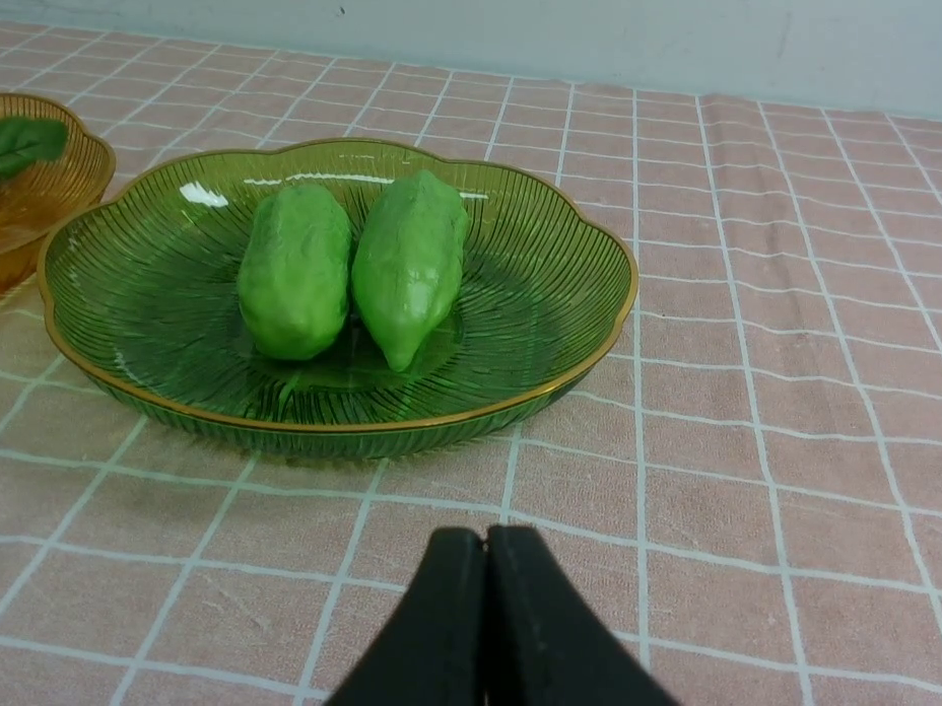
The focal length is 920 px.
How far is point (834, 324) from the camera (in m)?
0.450
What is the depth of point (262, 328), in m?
0.365
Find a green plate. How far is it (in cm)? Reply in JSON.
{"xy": [139, 261], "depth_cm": 42.2}
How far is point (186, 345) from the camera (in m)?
0.399
